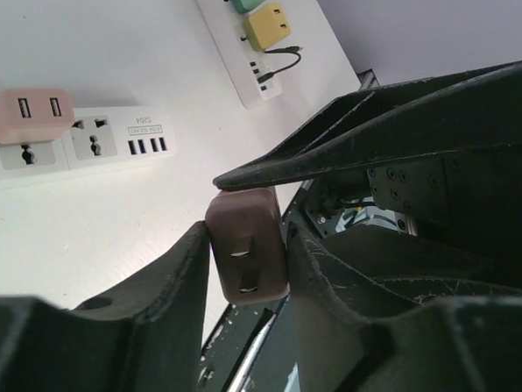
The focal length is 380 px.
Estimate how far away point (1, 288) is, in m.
0.258
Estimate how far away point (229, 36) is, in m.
0.446
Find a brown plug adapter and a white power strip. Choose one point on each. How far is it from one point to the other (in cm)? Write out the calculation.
Brown plug adapter: at (243, 216), depth ≈ 13.6 cm
White power strip: at (117, 138), depth ≈ 31.0 cm
Offset in the image plane ≈ 11.9 cm
Depth offset = 31.0 - 13.6 = 17.4 cm
Distance = √(offset in the image plane² + depth offset²) = √(11.9² + 17.4²) = 21.1 cm
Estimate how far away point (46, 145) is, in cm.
26.9
